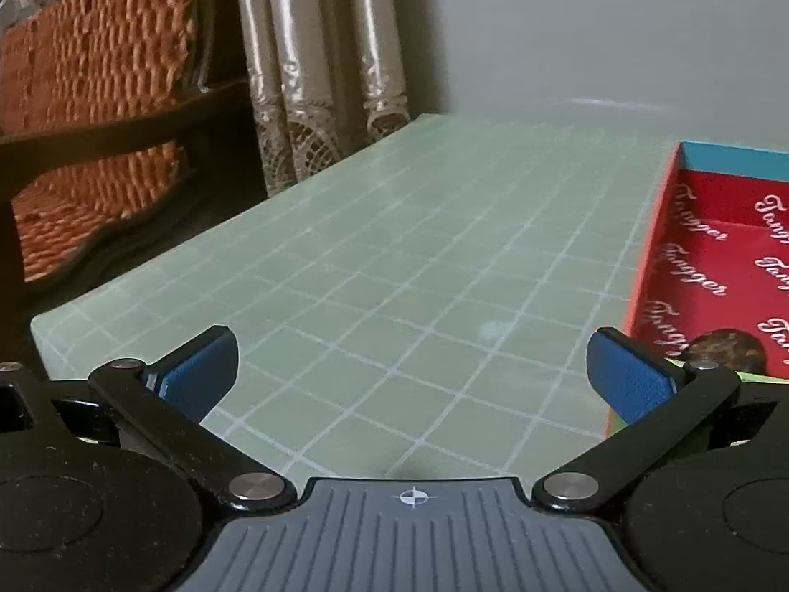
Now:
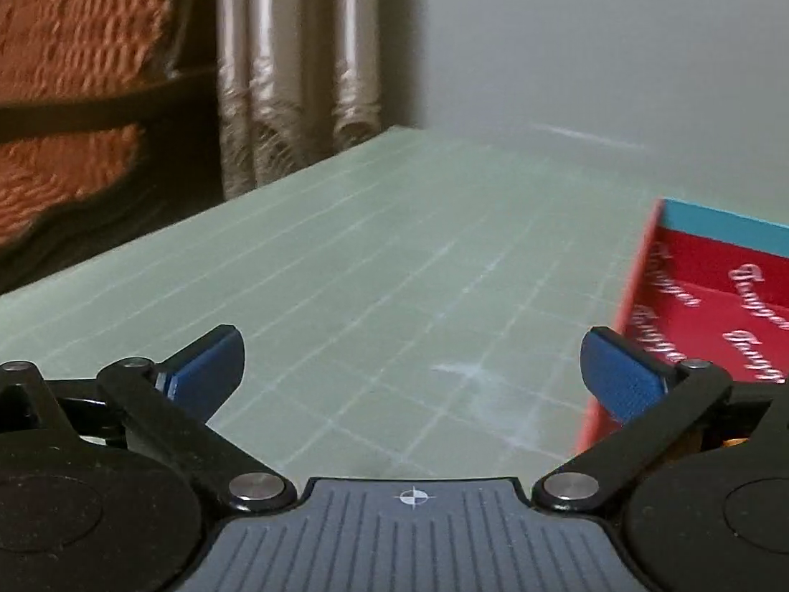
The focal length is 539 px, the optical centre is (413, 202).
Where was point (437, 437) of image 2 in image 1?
[490, 373]
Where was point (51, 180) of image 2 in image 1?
[95, 207]
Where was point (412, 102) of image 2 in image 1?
[437, 90]
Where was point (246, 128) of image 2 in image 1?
[282, 132]
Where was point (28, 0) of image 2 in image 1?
[49, 39]
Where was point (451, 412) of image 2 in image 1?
[502, 351]
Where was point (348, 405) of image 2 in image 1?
[406, 354]
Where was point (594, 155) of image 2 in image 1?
[618, 118]
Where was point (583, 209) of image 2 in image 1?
[610, 166]
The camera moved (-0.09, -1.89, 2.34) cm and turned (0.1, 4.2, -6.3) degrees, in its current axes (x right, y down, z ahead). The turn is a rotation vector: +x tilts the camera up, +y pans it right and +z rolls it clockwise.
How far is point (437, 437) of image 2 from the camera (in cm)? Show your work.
In image 1: (490, 373)
Lens distortion: too large to triangulate
Depth by eye ≈ 21.5 cm
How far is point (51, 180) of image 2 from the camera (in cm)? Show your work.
In image 1: (95, 207)
Lens distortion: too large to triangulate
Depth by eye ≈ 93.2 cm
